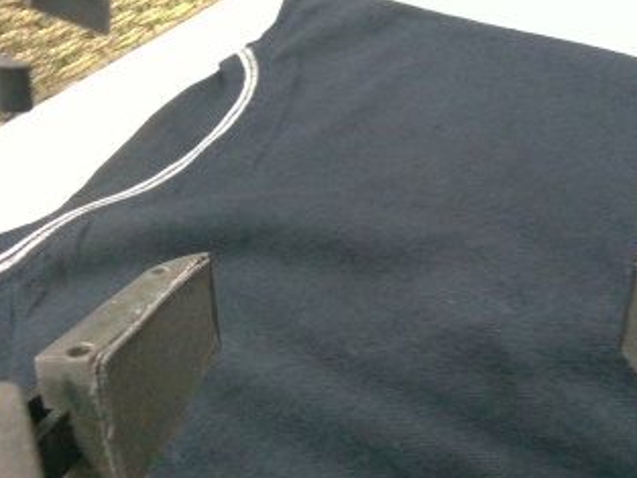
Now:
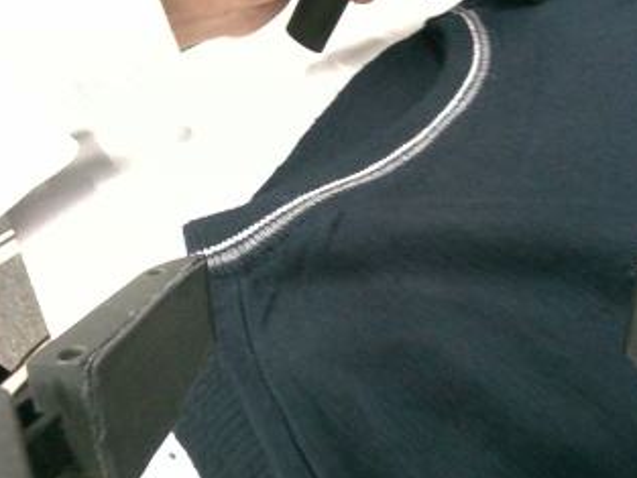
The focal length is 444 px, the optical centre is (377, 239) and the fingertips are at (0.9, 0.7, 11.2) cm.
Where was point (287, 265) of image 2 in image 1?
[52, 268]
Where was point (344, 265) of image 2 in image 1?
[97, 263]
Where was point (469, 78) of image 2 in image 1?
[234, 106]
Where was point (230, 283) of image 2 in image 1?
[5, 288]
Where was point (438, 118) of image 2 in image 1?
[202, 142]
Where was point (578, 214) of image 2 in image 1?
[286, 202]
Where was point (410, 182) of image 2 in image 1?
[165, 194]
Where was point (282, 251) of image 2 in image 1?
[45, 258]
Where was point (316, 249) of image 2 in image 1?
[71, 253]
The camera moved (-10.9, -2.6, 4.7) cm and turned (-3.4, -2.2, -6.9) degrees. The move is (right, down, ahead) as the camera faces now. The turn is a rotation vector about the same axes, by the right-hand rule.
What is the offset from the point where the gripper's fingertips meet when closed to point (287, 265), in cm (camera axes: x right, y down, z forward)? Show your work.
Same point in image 1: (52, 268)
Lens distortion: small
With the camera's turn undone = (52, 268) rotated by (3.4, 2.2, 6.9) degrees = (78, 204)
Shift in x = 78 - 287 = -209 px
Pixels from centre = 78 - 377 = -299 px
Depth = (focal length * move right - pixels from centre * move ahead) / shift = (444 * (-10.9) - (-299) * 4.7) / (-209) = (-4839.6 - (-1405.3)) / (-209) = -3434.3 / (-209) = 16.4 cm
Right of the camera = (x - centre x) * depth / focal length = (287 - 377) * 16.4 / 444 = -3.3 cm
Down from the camera = (y - centre y) * depth / focal length = (265 - 239) * 16.4 / 444 = 1.0 cm
From the fingertips = (right, down, depth) - fingertips = (-3.3, 1.0, 16.4) - (0.9, 0.7, 11.2) = (-4.2, 0.3, 5.2) cm
Between the fingers? no
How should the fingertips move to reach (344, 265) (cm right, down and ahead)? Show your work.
Same point in image 1: (97, 263)
Lens distortion: small
With the camera's turn undone = (97, 263) rotated by (3.4, 2.2, 6.9) degrees = (121, 204)
Shift in x = 121 - 344 = -223 px
Pixels from centre = 121 - 377 = -256 px
Depth = (focal length * move right - pixels from centre * move ahead) / shift = (444 * (-10.9) - (-256) * 4.7) / (-223) = (-4839.6 - (-1203.2)) / (-223) = -3636.4 / (-223) = 16.3 cm
Right of the camera = (x - centre x) * depth / focal length = (344 - 377) * 16.3 / 444 = -1.2 cm
Down from the camera = (y - centre y) * depth / focal length = (265 - 239) * 16.3 / 444 = 1.0 cm
From the fingertips = (right, down, depth) - fingertips = (-1.2, 1.0, 16.3) - (0.9, 0.7, 11.2) = (-2.1, 0.3, 5.1) cm
Between the fingers? no
